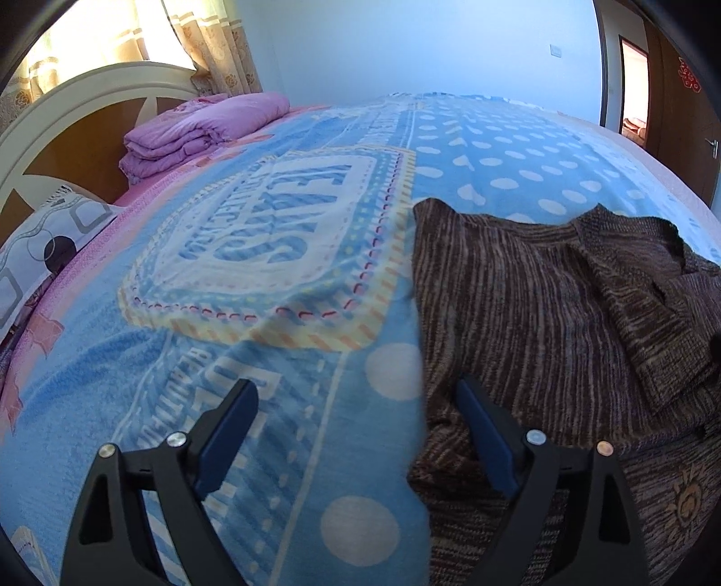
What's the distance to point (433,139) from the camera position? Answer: Roughly 33.4 cm.
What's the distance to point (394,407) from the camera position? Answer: Roughly 10.7 cm.
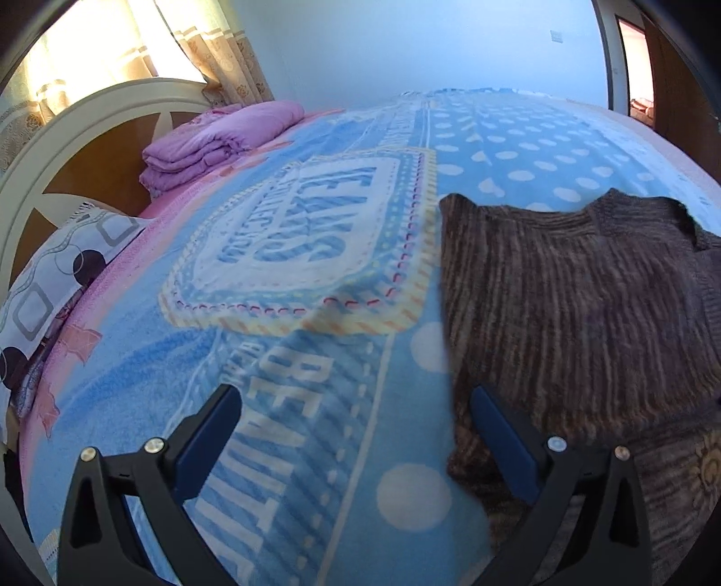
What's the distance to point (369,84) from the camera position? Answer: Roughly 148.8 cm.
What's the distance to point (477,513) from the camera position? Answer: Roughly 7.6 cm.
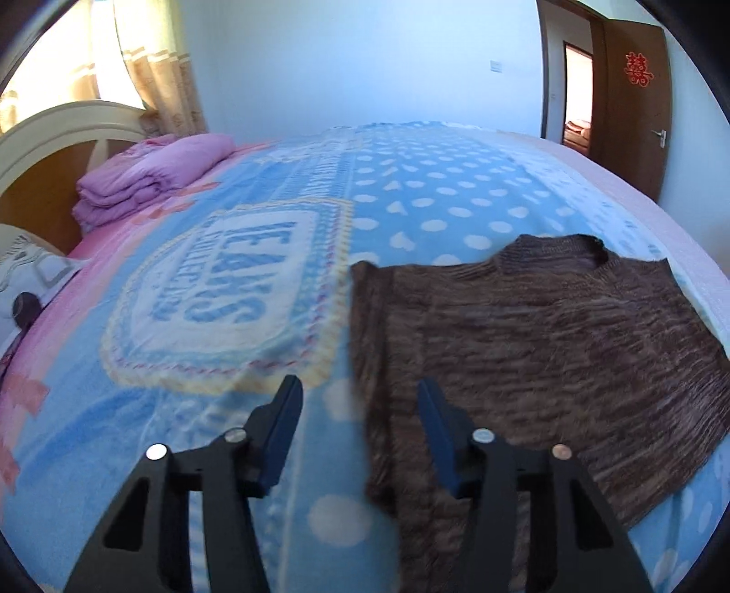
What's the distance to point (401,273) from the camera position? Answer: Roughly 24.0 cm.
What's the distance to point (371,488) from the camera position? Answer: Roughly 11.5 cm.
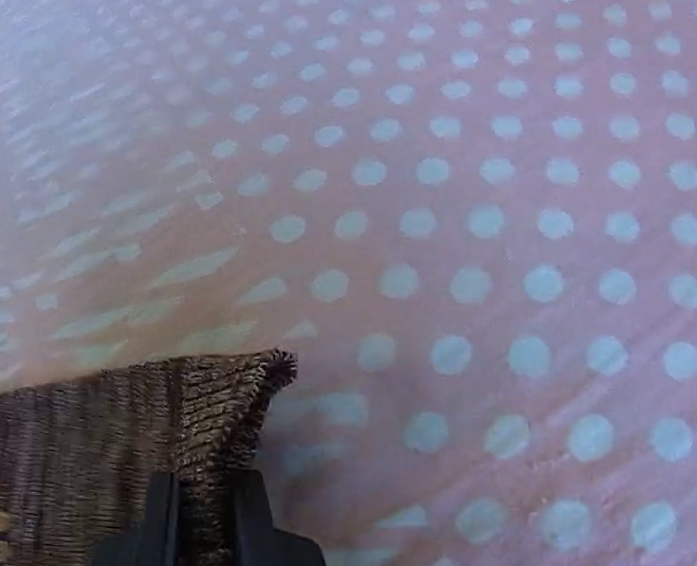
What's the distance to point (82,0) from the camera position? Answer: Roughly 34.1 cm.
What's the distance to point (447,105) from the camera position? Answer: Roughly 19.1 cm.
